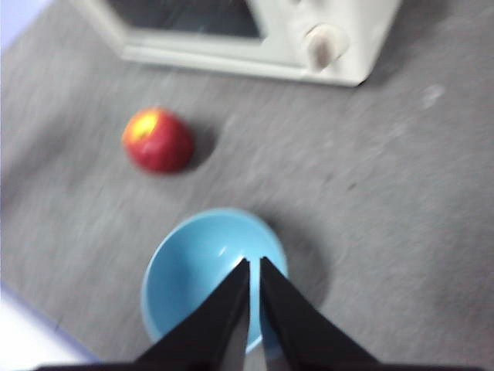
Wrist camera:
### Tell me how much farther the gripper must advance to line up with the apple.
about 24.7 cm

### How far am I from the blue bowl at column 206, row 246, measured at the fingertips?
about 20.4 cm

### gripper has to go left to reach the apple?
yes

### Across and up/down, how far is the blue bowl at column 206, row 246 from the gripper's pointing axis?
4.4 cm to the left; 9.8 cm down

